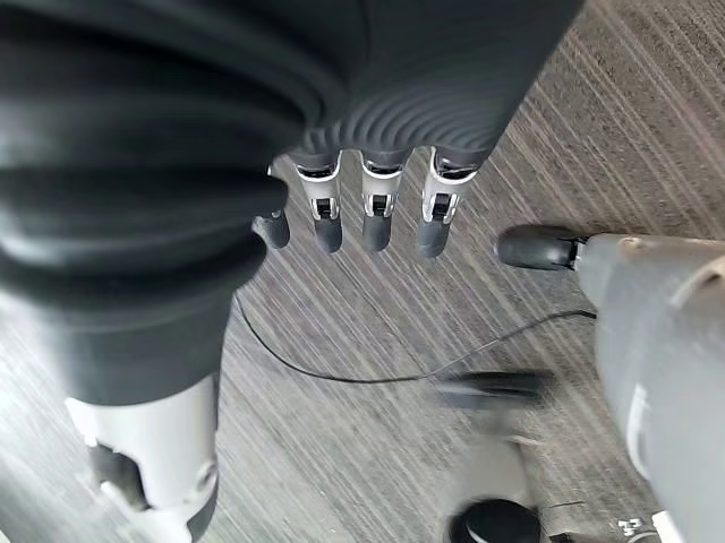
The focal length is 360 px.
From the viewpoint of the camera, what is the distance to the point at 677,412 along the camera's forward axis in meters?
0.13

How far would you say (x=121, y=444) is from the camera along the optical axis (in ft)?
0.17

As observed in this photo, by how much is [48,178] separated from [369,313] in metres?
0.68

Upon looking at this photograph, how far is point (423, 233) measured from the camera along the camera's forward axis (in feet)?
0.60

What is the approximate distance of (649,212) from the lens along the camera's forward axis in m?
0.54

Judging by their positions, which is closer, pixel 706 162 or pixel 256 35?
pixel 256 35

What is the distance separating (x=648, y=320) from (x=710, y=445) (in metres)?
0.08

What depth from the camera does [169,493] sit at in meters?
0.06

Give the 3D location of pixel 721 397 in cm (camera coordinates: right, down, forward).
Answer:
(12.0, 3.5, 11.2)

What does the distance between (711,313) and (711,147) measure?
22.25 inches

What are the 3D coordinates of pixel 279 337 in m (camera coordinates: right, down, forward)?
(-0.149, 0.109, 0.800)

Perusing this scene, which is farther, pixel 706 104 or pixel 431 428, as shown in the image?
pixel 431 428

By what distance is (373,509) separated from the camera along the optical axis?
34.32 inches

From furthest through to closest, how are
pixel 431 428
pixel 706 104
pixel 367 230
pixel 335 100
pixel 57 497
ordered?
1. pixel 57 497
2. pixel 431 428
3. pixel 706 104
4. pixel 367 230
5. pixel 335 100

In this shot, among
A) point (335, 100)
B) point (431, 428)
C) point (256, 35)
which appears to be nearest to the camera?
point (256, 35)

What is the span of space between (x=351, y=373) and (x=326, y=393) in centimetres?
8.3

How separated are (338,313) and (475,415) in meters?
0.34

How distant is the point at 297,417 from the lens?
85.8 centimetres

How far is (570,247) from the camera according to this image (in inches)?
20.43

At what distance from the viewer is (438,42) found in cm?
6.1

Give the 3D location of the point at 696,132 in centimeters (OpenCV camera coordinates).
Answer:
(49.4, -22.1, 49.5)

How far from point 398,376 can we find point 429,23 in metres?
0.72

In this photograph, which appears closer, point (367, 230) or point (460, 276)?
point (367, 230)
